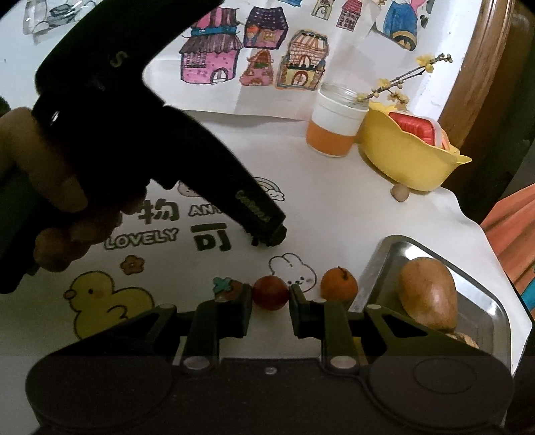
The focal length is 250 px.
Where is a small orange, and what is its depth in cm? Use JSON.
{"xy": [338, 284], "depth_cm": 17.7}
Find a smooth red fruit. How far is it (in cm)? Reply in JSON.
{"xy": [270, 290], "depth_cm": 14.0}
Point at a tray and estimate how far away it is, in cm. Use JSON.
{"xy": [389, 259], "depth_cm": 23.4}
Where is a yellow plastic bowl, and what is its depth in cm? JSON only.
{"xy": [418, 165], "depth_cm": 31.5}
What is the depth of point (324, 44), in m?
0.292
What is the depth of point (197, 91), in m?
0.283
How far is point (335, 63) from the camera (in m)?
0.323
